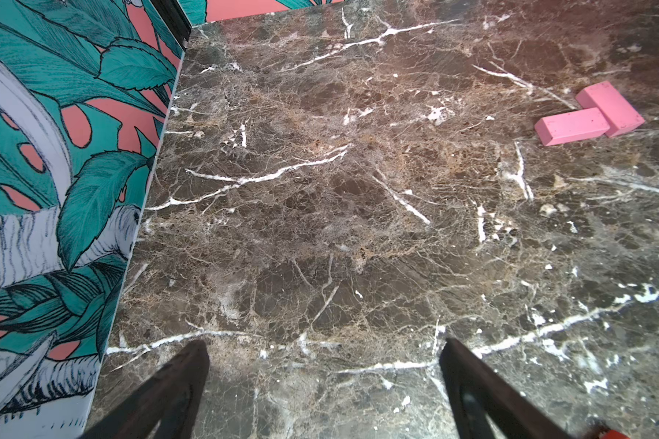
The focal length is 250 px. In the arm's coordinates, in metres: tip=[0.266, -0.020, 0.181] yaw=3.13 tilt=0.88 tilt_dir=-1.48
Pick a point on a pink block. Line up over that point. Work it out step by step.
Pink block: pixel (583, 124)
Going straight down, the gripper lands at: (343, 335)
Error right in the picture ~ 0.280 m
Error up in the picture ~ 0.203 m
Picture right, in the arm's axes = (cos(yaw), sin(yaw)) = (cos(3.13), sin(3.13)) = (-1.000, 0.012)
Picture up, in the arm's axes = (-sin(yaw), cos(yaw)) = (-0.012, -1.000)
Move = error right * picture right + error up * picture up = 0.280 * (-1.000, 0.012) + 0.203 * (-0.012, -1.000) = (-0.282, -0.200) m
Goal = tip + move = (0.266, -0.020) + (-0.282, -0.200) = (-0.016, -0.220) m
Distance to move = sqrt((-0.282)**2 + (-0.200)**2) = 0.346 m
Already lined up (within 0.02 m)? 0.346 >= 0.02, so no
